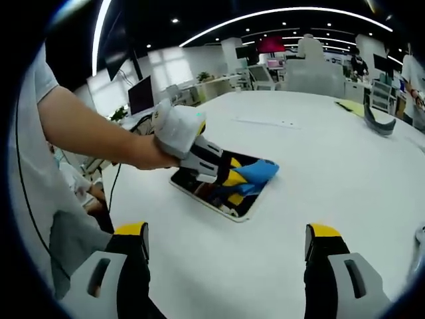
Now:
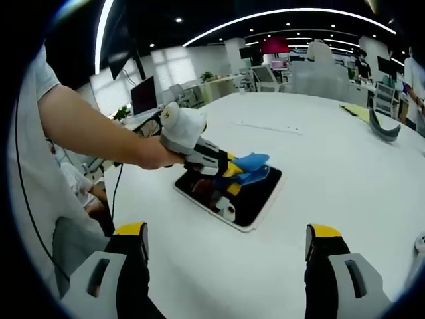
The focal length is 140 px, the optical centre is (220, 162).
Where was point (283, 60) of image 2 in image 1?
[279, 59]
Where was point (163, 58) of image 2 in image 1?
[159, 58]
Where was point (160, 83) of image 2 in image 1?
[157, 83]
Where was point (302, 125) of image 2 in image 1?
[298, 121]
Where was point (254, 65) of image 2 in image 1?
[250, 64]
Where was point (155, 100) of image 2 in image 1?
[151, 100]
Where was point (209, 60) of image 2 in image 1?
[206, 60]
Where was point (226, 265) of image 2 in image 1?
[223, 258]
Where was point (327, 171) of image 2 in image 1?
[324, 164]
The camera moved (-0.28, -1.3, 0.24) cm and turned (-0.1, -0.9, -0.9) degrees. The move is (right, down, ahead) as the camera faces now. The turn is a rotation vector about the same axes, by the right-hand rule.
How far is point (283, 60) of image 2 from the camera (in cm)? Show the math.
Match in image 1: (279, 59)
Lens distortion: too large to triangulate
Estimated depth ≈ 209.9 cm
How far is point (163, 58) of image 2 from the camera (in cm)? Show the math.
Match in image 1: (159, 58)
Lens distortion: too large to triangulate
Estimated depth ≈ 351.7 cm
